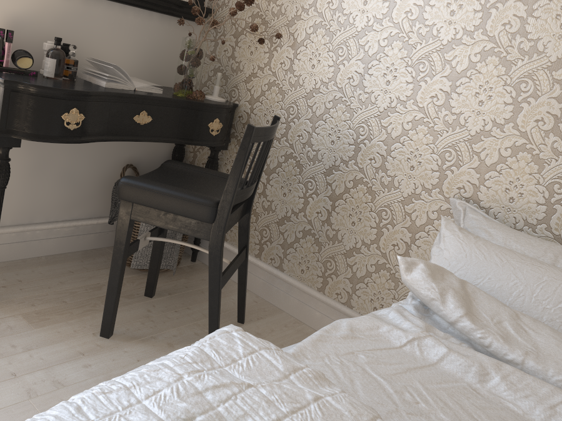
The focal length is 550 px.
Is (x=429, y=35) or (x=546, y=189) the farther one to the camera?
(x=429, y=35)

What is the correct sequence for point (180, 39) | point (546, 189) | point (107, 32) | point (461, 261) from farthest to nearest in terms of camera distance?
point (180, 39)
point (107, 32)
point (546, 189)
point (461, 261)

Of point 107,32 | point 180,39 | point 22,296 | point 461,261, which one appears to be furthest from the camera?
point 180,39

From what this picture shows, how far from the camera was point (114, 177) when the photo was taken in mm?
2647

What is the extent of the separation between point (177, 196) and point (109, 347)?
0.59 m

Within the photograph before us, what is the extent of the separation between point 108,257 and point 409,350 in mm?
1723

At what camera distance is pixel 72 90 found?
73.3 inches

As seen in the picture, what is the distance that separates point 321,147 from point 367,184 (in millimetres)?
266

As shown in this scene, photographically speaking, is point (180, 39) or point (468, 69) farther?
point (180, 39)

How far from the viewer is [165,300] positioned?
7.71ft

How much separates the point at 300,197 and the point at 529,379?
1329mm

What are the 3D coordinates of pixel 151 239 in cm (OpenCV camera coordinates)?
(-49, 11, 209)

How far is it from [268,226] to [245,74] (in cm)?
72

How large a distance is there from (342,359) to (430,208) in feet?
3.16

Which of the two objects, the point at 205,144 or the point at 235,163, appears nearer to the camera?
the point at 235,163

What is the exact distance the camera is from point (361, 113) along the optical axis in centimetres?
218

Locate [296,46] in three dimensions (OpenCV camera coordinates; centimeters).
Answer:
(7, -72, 236)

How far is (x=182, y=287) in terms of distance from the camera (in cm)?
251

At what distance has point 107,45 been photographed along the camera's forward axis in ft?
7.77

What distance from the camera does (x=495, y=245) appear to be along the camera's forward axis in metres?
1.64

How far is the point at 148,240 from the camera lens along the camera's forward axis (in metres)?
2.14

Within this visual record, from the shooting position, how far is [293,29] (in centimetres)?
236

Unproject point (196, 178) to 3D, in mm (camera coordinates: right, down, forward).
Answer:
(-320, -120, 2083)
